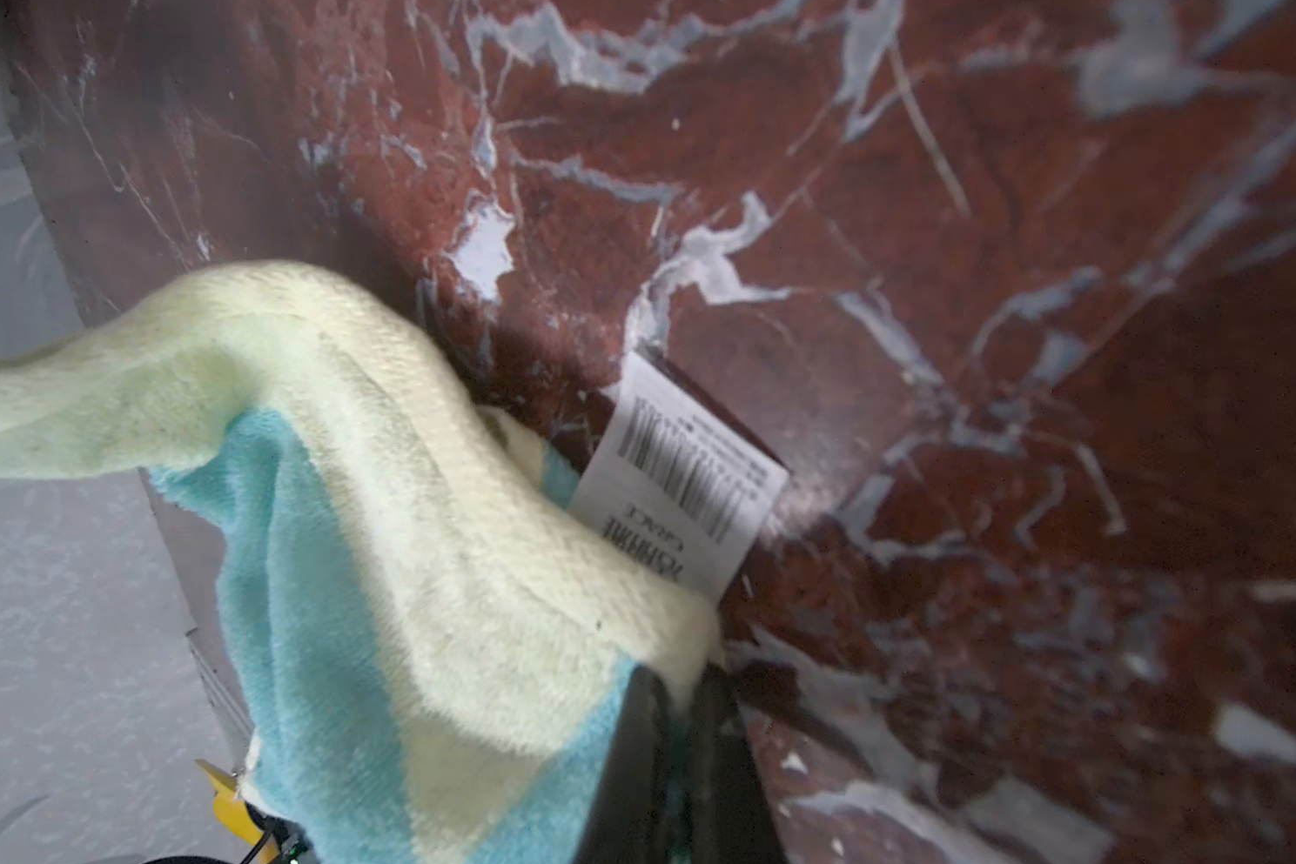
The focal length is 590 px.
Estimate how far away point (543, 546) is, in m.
0.10
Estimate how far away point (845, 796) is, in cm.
9.1
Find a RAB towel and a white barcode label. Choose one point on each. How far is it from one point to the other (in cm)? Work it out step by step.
RAB towel: at (439, 625), depth ≈ 11.4 cm
White barcode label: at (677, 491), depth ≈ 9.6 cm
Difference across the image ≈ 5.3 cm
Depth difference = 11.4 - 9.6 = 1.8 cm
Total distance = sqrt(difference across the image^2 + depth difference^2) = sqrt(5.3^2 + 1.8^2) = 5.6 cm
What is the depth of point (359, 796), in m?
0.11
